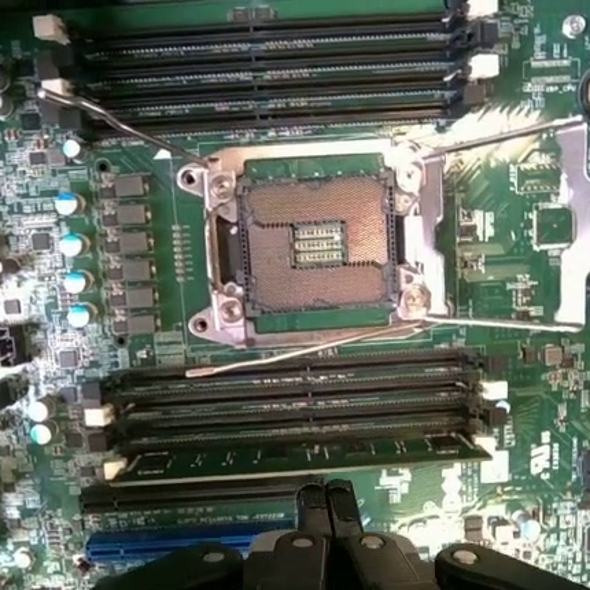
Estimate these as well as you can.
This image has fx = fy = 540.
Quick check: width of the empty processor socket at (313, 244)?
~0.056 metres
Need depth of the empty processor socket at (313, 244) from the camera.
~0.206 metres
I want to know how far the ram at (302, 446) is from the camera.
~0.211 metres
